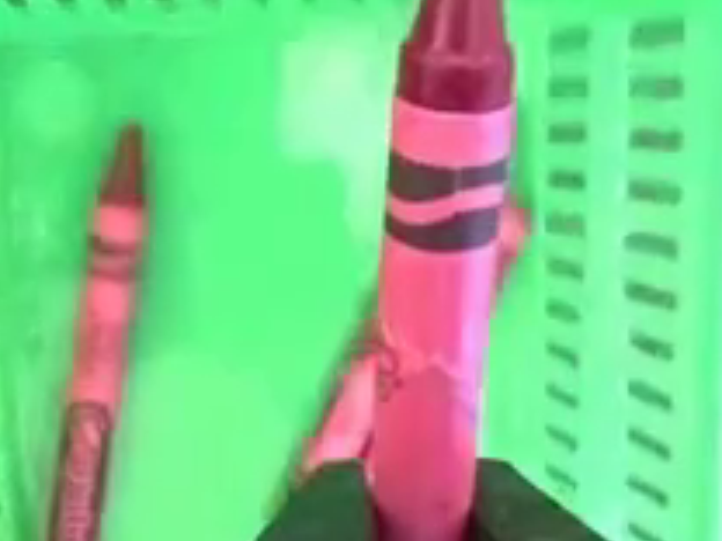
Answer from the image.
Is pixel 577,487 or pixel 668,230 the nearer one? pixel 668,230
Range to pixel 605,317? 16.6 cm
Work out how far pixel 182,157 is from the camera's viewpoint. 18.1 cm
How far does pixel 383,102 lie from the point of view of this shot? 18.4 cm
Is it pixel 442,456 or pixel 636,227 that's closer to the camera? pixel 442,456
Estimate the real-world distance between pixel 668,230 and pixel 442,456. 7.1 cm
